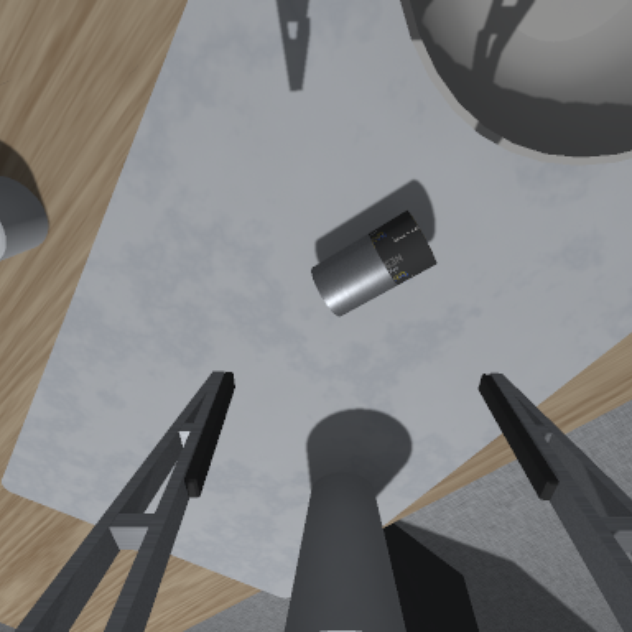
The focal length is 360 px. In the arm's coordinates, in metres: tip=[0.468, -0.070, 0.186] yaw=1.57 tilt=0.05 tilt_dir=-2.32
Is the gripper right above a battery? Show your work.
Battery: pixel (372, 265)
Spot straight below the gripper: (347, 263)
Error right in the picture: about 0.013 m
Error up in the picture: about 0.000 m
Picture right, in the arm's axes = (cos(yaw), sin(yaw)) = (cos(1.57), sin(1.57)) = (0.001, 1.000)
Picture up, in the arm's axes = (-sin(yaw), cos(yaw)) = (-1.000, 0.001)
Move = error right * picture right + error up * picture up = 0.013 * (0.001, 1.000) + 0.000 * (-1.000, 0.001) = (0.000, 0.013) m
Goal = tip + move = (0.468, -0.070) + (0.000, 0.013) = (0.468, -0.057) m
Length of the move = sqrt(0.000^2 + 0.013^2) = 0.013 m
Lined up (within 0.02 m)? 0.013 < 0.02, so yes
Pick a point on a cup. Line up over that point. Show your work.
Cup: pixel (344, 563)
Spot straight below the gripper: (347, 263)
Error right in the picture: about 0.004 m
Error up in the picture: about -0.185 m
Picture right, in the arm's axes = (cos(yaw), sin(yaw)) = (cos(1.57), sin(1.57)) = (0.001, 1.000)
Picture up, in the arm's axes = (-sin(yaw), cos(yaw)) = (-1.000, 0.001)
Move = error right * picture right + error up * picture up = 0.004 * (0.001, 1.000) + (-0.185) * (-1.000, 0.001) = (0.185, 0.004) m
Goal = tip + move = (0.468, -0.070) + (0.185, 0.004) = (0.653, -0.066) m
Length of the move = sqrt(0.185^2 + 0.004^2) = 0.185 m
Lined up before the move (within 0.02 m)? 0.185 >= 0.02, so no
